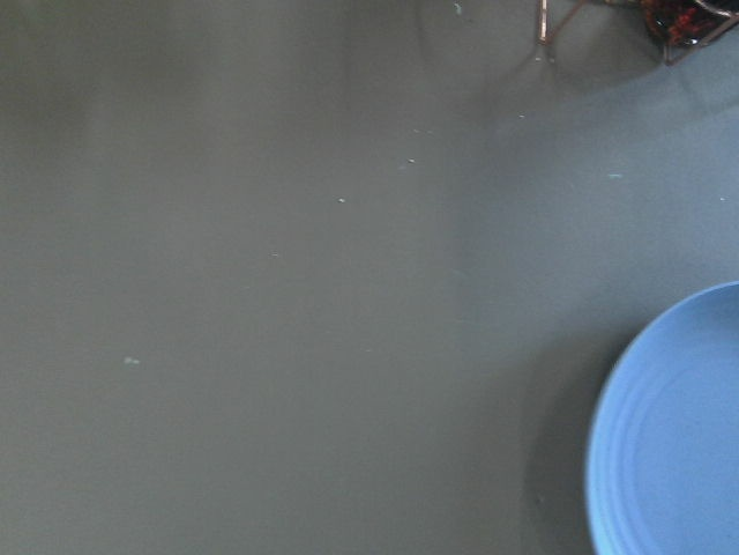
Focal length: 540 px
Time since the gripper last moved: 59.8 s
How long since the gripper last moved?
59.8 s
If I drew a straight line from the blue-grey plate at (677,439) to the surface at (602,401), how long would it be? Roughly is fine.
55 millimetres
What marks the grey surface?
small pale specks
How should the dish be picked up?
grip it by the rim
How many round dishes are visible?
one
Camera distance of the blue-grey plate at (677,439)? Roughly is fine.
318 millimetres
